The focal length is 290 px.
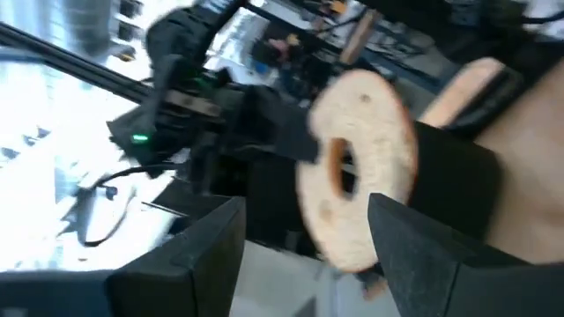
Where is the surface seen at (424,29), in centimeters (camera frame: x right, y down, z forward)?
(21.8, -19.7, 43.2)

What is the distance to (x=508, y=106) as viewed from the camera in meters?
0.484

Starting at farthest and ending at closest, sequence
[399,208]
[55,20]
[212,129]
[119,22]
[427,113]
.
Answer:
[119,22]
[55,20]
[427,113]
[212,129]
[399,208]

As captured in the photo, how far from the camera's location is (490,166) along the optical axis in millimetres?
429

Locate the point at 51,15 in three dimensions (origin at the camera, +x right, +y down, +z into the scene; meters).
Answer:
(-2.295, -1.433, 2.834)

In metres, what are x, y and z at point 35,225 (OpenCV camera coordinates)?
(-2.610, 0.717, 3.012)

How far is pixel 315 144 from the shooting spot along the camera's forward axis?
0.226 meters

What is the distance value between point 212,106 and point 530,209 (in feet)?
1.457

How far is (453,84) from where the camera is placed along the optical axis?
0.650 meters

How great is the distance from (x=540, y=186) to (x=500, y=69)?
0.773 ft

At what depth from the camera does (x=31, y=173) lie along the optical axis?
3088 mm

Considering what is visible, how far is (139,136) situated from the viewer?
27.4 cm

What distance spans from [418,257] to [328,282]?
3.063 meters

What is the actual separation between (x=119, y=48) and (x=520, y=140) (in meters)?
3.888

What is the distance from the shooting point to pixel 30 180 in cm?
307.7

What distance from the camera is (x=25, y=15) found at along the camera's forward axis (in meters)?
2.773

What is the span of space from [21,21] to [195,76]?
376.6cm

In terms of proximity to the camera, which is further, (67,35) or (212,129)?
(67,35)

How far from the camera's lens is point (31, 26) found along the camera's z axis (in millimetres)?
2808

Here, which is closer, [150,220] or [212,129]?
[212,129]

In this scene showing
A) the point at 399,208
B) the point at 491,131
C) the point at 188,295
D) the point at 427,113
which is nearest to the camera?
the point at 188,295

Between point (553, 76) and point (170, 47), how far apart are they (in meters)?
0.547

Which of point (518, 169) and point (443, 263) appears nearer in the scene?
point (443, 263)
